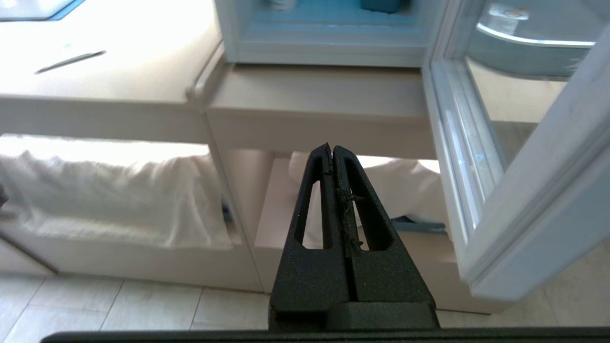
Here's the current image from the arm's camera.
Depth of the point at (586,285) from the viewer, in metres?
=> around 1.196 m
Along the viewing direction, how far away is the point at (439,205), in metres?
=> around 0.784 m
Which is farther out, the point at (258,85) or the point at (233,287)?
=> the point at (233,287)
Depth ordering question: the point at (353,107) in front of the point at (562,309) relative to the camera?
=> yes
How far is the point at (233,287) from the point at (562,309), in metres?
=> around 1.230 m
